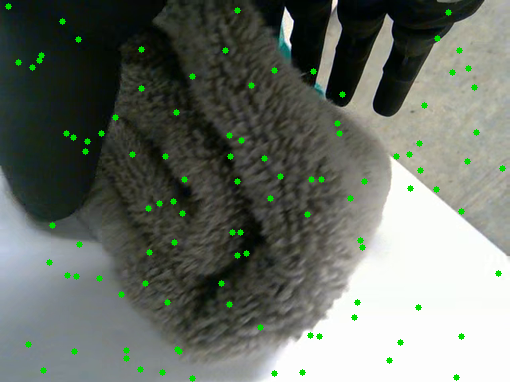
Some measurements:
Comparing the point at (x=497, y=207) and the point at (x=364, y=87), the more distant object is the point at (x=364, y=87).
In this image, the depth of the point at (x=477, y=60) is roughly 60.9 cm.
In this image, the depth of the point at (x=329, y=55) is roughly 84.9 cm.
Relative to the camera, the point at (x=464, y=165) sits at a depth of 60.9 cm.
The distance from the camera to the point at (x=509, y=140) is 56.4 cm.
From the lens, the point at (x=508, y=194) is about 55.7 cm away.
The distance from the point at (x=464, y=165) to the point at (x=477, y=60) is 20.8 cm.
